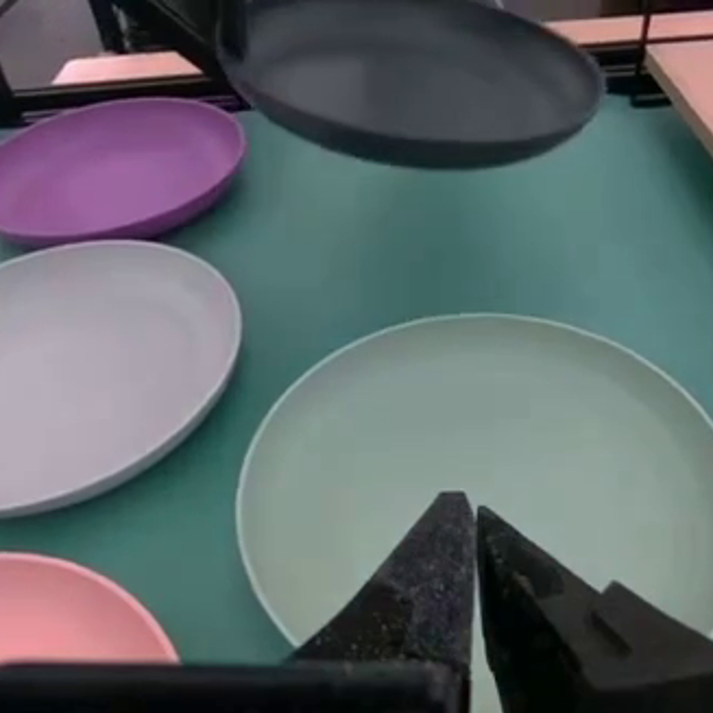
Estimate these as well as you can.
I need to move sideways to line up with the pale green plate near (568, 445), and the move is 6.6 cm right.
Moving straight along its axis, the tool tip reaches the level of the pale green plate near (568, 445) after 19.0 cm.
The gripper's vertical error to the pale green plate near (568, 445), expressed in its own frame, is 7.4 cm down.
